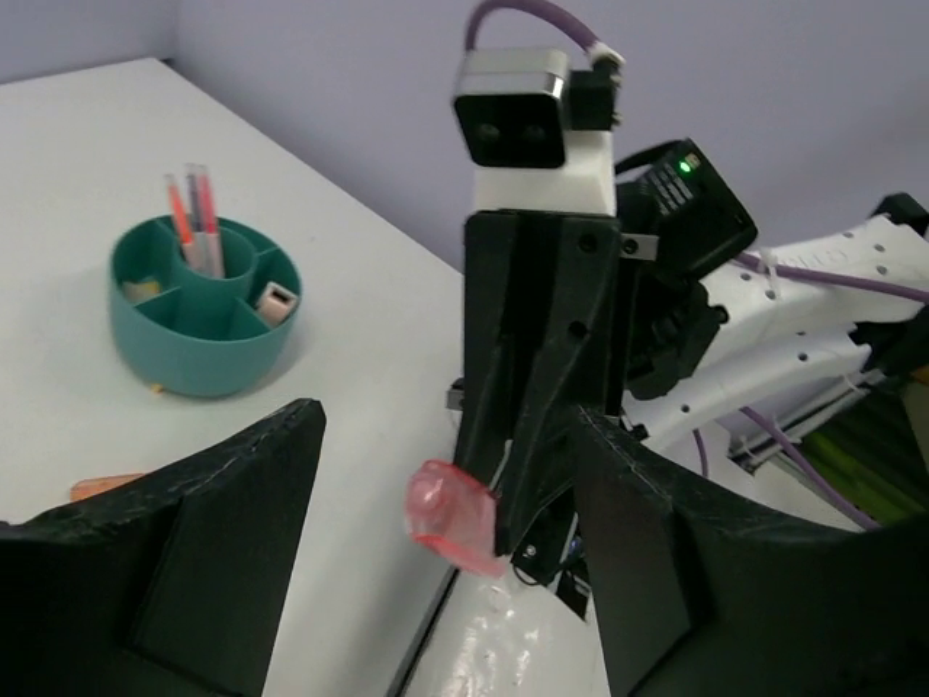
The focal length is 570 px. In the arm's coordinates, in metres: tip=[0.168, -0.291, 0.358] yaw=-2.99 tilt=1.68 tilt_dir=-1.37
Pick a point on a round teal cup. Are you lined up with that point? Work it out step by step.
Round teal cup: at (195, 340)
Going straight down, the gripper lands: below the image
Gap right in the image ~ -0.104 m
Gap up in the image ~ 0.214 m
Image right, in the arm's axes = (cos(yaw), sin(yaw)) = (cos(-2.99), sin(-2.99)) = (-0.989, -0.151)
Image up, in the arm's axes = (-sin(yaw), cos(yaw)) = (0.151, -0.989)
Move = gap right * image right + gap up * image up = -0.104 * (-0.989, -0.151) + 0.214 * (0.151, -0.989) = (0.135, -0.196) m
New position = tip + move = (0.168, -0.291) + (0.135, -0.196) = (0.303, -0.487) m
Length of the move = sqrt(0.135**2 + (-0.196)**2) = 0.238 m
Lined up (within 0.02 m)? 0.238 >= 0.02, so no
